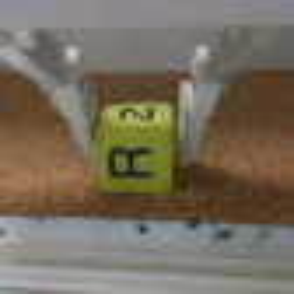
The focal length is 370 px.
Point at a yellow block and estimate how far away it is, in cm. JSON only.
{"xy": [138, 155], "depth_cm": 16.8}
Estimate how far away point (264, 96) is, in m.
0.322
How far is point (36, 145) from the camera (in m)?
0.231
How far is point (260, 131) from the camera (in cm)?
24.1
